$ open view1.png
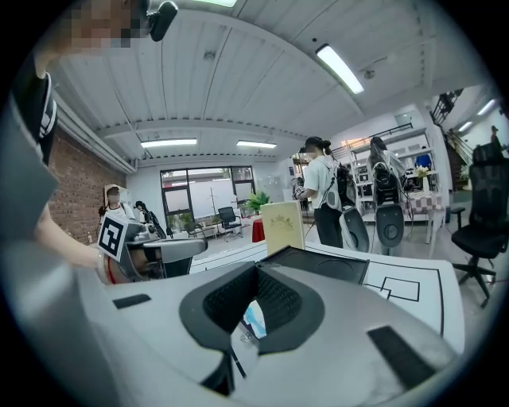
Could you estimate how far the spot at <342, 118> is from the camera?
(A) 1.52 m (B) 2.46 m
(B) 2.46 m

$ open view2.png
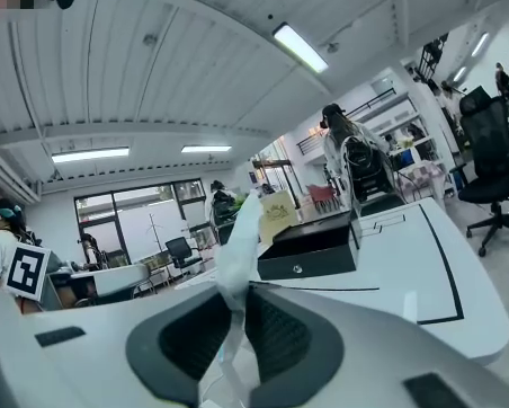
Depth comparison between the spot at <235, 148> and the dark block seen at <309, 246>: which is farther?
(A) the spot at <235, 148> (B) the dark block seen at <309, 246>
(A) the spot at <235, 148>

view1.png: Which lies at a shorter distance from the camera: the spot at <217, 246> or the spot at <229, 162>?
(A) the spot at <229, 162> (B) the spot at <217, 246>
(B) the spot at <217, 246>

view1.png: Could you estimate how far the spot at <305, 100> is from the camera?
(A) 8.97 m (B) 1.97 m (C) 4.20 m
(B) 1.97 m

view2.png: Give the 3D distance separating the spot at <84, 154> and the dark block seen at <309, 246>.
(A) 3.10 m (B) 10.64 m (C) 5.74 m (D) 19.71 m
(A) 3.10 m

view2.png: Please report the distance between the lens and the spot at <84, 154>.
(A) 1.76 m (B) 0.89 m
(A) 1.76 m

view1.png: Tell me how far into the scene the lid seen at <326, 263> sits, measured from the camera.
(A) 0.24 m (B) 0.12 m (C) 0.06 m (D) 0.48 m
(A) 0.24 m

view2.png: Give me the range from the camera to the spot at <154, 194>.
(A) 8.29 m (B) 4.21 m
(B) 4.21 m

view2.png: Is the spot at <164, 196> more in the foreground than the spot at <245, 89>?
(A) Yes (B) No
(B) No

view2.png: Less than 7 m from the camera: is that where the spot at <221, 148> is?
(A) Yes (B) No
(A) Yes

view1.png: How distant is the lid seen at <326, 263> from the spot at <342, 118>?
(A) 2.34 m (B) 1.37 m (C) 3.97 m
(C) 3.97 m

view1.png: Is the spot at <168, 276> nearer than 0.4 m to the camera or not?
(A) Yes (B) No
(A) Yes

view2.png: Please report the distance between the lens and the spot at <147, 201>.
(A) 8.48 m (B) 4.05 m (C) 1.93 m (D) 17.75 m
(B) 4.05 m

